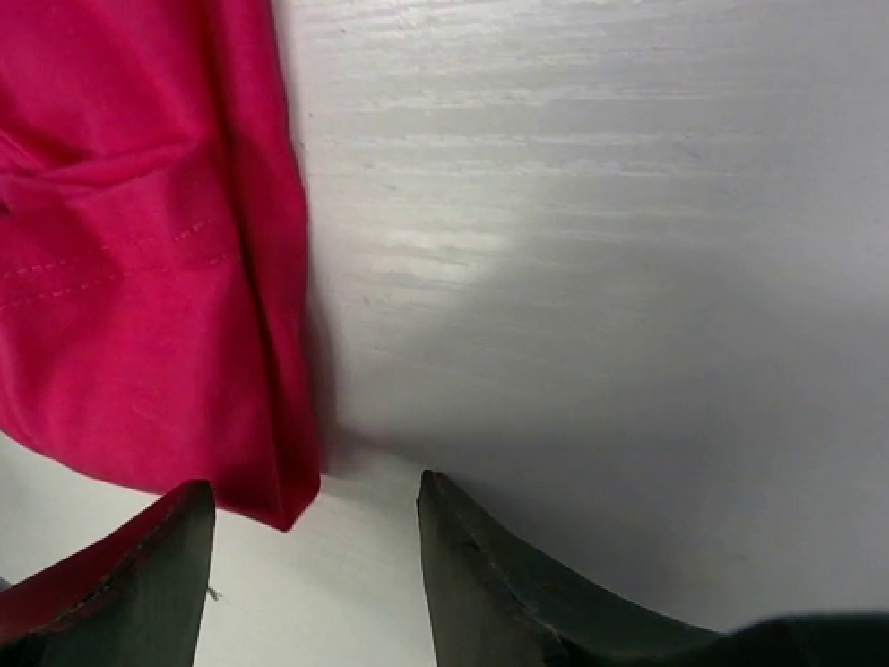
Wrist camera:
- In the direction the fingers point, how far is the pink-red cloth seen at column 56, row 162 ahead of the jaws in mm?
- 60mm
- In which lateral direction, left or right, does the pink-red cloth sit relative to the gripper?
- Left
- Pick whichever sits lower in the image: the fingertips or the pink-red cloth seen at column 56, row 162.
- The fingertips
